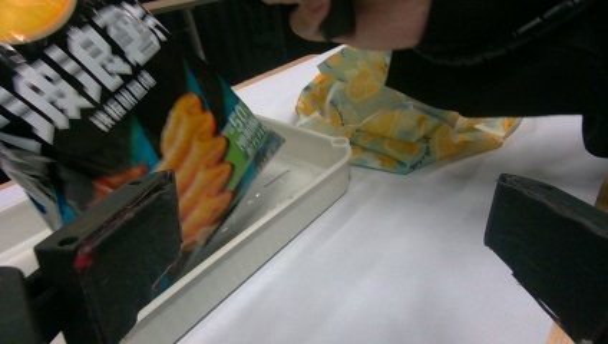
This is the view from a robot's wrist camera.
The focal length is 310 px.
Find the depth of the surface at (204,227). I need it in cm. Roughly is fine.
Roughly 22 centimetres.

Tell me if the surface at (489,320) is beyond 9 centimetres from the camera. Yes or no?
Yes.

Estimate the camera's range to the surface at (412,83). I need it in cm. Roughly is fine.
Roughly 23 centimetres.

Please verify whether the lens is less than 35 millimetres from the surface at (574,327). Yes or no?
No.

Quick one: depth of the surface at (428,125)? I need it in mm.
Roughly 278 millimetres.

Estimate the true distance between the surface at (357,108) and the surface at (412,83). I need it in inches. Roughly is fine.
Roughly 3 inches.

